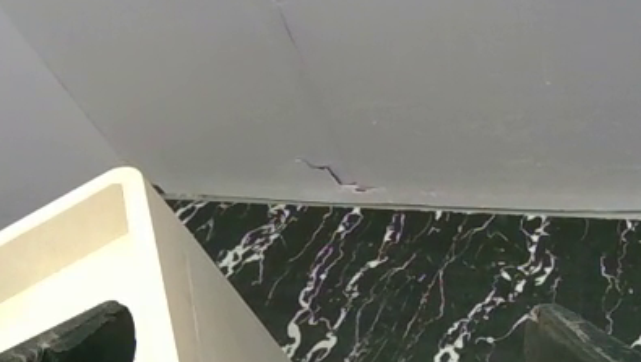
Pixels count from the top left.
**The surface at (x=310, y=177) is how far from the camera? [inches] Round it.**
33 inches

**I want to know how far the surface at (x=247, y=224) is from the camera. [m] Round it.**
0.86 meters

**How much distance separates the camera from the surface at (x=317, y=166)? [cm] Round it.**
83 centimeters

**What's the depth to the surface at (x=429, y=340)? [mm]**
603 millimeters

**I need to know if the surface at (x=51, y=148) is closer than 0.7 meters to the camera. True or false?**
False

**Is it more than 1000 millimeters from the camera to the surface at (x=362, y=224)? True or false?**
False

